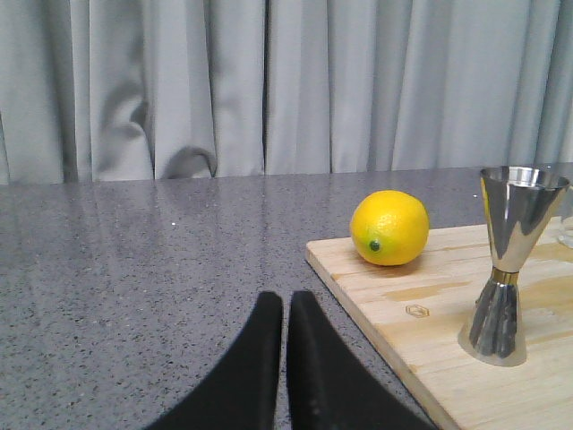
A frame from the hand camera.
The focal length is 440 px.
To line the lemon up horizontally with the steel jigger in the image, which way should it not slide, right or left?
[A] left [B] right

[A]

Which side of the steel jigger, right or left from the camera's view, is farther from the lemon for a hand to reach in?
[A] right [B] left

[A]

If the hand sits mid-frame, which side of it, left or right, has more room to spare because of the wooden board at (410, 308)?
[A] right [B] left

[B]

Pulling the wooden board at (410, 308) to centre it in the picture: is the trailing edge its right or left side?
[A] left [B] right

[B]

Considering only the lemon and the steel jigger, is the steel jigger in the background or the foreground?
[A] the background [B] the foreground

[B]

